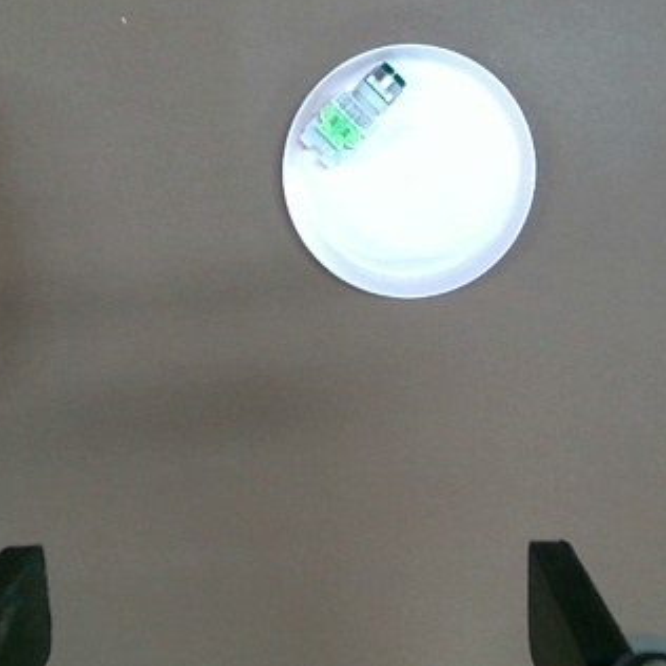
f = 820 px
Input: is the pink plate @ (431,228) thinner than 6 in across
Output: no
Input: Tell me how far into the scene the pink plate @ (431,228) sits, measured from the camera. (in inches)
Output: 24.2
